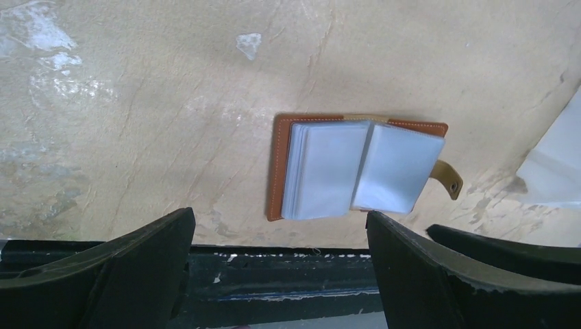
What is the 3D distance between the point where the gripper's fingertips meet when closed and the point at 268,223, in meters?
0.140

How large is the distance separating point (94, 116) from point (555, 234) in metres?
0.716

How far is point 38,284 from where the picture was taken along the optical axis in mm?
58

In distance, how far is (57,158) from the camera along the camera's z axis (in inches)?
7.54

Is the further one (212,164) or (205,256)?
(205,256)

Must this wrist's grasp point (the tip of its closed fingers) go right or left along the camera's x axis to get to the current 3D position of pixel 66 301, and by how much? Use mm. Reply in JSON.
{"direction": "left", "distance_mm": 42}

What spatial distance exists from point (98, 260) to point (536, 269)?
0.238 m

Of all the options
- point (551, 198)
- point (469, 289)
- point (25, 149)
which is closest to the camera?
point (469, 289)

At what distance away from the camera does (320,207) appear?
10.79 inches

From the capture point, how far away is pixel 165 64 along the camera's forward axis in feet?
0.605

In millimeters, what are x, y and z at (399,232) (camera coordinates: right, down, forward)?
(39, 25, 110)

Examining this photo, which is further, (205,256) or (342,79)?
(205,256)

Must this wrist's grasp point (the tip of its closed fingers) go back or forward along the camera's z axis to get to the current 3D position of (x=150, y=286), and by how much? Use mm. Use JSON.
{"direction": "back", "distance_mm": 46}

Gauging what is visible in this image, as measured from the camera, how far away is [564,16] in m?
0.272

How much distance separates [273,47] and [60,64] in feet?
0.413

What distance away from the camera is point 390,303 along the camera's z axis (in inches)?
4.44

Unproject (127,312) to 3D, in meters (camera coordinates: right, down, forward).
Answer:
(-0.051, 0.044, 0.088)

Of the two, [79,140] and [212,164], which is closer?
[79,140]

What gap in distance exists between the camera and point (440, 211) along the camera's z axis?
0.372 metres

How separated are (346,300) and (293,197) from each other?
21.1 cm

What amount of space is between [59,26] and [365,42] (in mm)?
192

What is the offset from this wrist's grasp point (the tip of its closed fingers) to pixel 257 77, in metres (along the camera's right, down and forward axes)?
(-0.018, -0.087, 0.060)

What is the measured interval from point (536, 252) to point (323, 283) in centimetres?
22.8

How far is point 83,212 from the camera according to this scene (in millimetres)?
216

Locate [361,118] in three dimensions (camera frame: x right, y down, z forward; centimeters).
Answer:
(5.7, -4.2, 25.4)

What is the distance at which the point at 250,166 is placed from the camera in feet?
0.800

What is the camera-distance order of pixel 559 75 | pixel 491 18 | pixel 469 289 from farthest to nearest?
1. pixel 559 75
2. pixel 491 18
3. pixel 469 289
